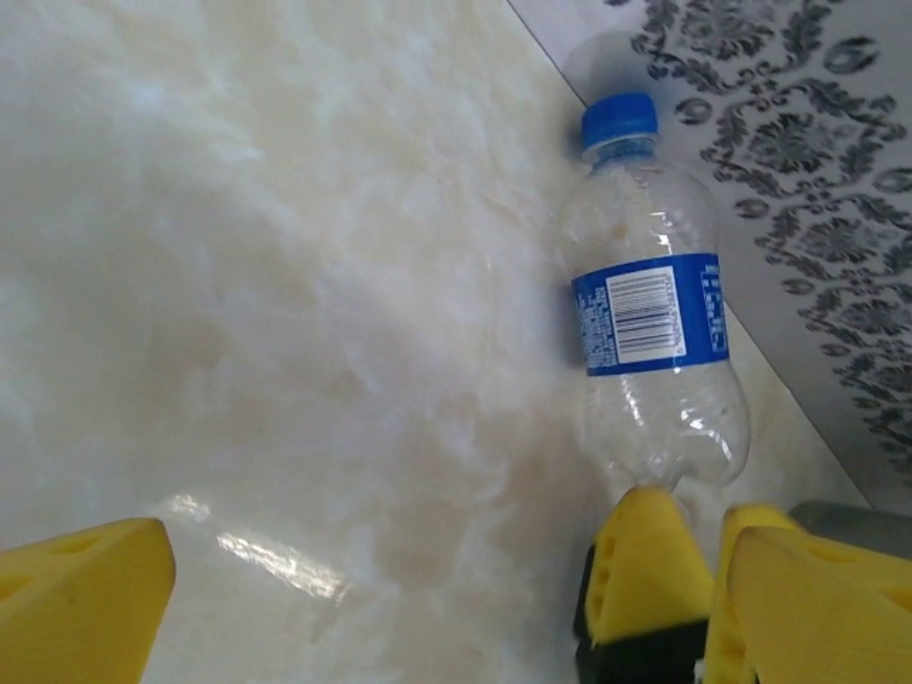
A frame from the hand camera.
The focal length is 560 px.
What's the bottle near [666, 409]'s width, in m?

About 0.055 meters across.

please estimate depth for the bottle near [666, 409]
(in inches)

About 8.7 inches.

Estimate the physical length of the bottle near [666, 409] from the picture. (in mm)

Around 166 millimeters long.

